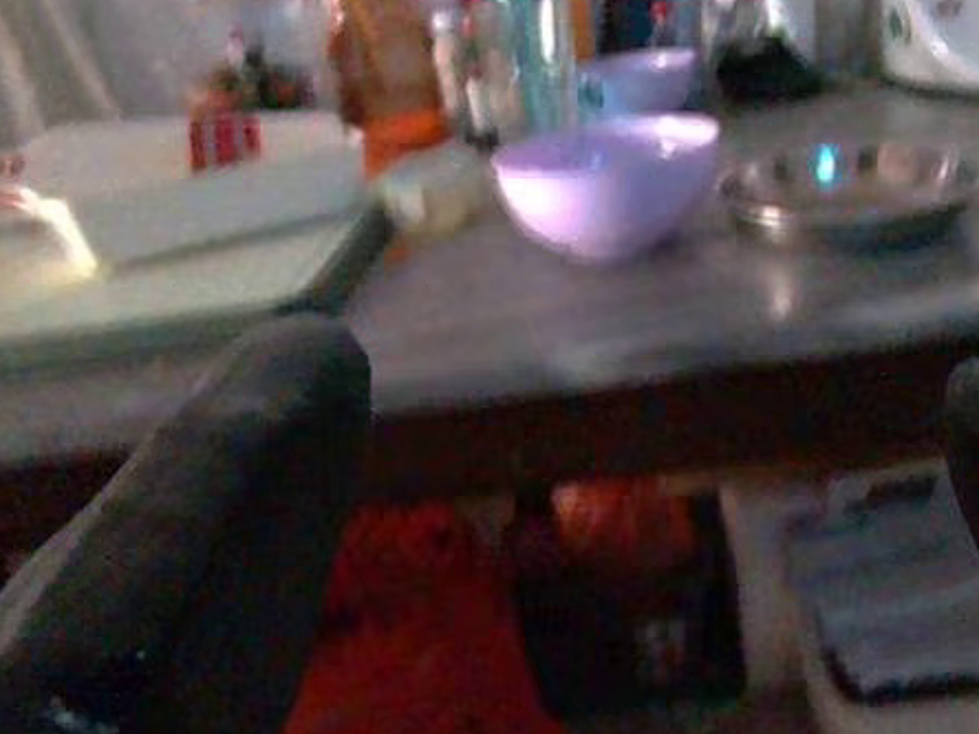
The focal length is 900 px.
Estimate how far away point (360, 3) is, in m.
0.886
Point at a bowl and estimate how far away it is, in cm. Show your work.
Position in the image: (598, 192)
Endpoints: (510, 211), (715, 168)
Size in pixels = sqrt((715 - 510)**2 + (211 - 168)**2) = 209 px
Real size ~ 11.8 cm
Distance = focal length * real size / size in pixels = 900 * 11.8 / 209 = 50.8 cm
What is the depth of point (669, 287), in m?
0.471
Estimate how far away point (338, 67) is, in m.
0.916
